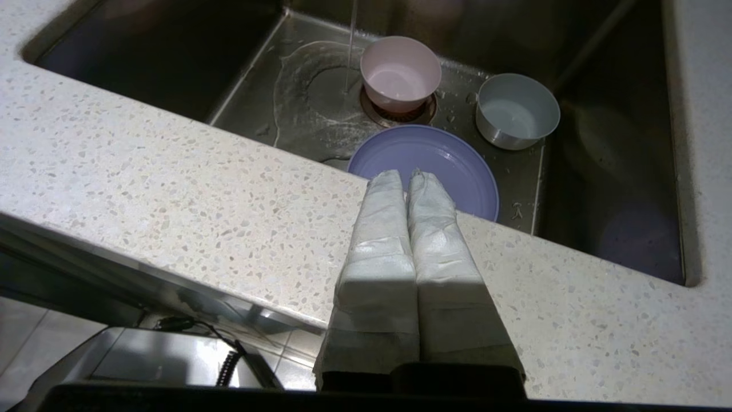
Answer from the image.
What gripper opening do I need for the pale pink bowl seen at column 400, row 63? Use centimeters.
11.9 cm
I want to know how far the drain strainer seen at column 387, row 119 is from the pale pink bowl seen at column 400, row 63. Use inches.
3.8 in
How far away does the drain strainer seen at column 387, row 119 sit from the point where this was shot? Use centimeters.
56.9 cm
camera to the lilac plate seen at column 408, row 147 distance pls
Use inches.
20.5 in
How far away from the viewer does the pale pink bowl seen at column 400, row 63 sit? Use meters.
0.585 m
